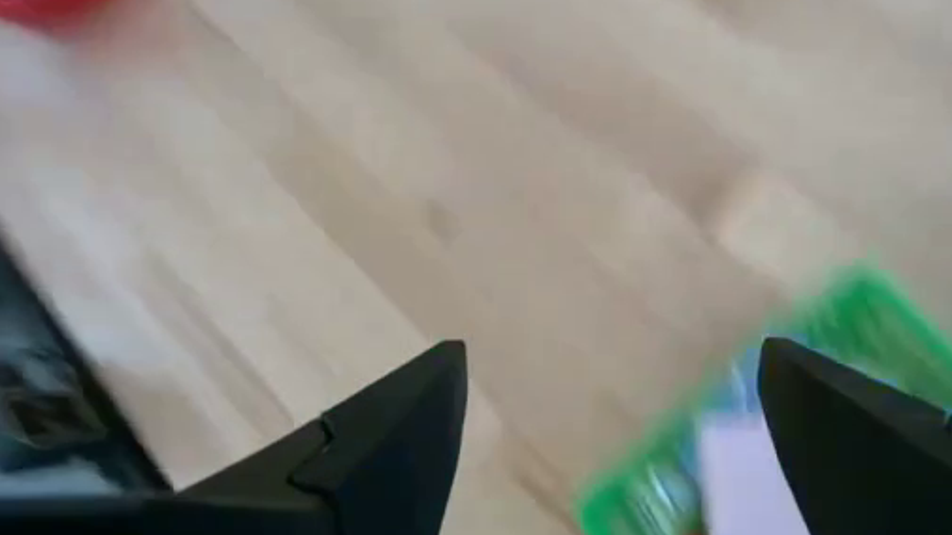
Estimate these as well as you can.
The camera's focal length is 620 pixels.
Q: Please report the left/right offset of the green basket located at (856, 323) from the gripper. Tell me briefly.
A: 10 cm right or so.
Q: What's the along-axis gap between the gripper tips and the green basket located at (856, 323)? Tell me briefly.
A: I'd say 12 cm.
